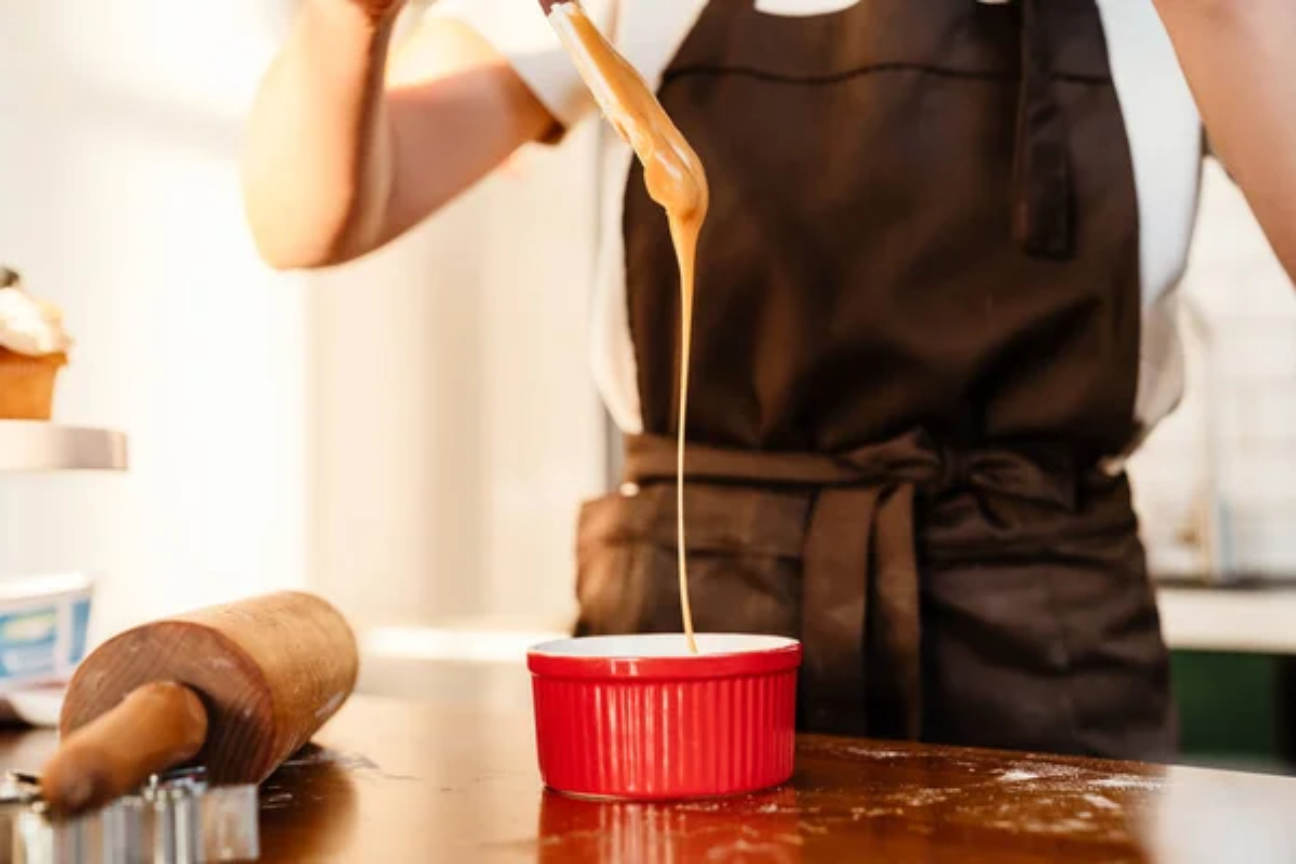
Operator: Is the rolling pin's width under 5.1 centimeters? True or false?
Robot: False
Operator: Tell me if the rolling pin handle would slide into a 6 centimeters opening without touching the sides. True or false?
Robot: True
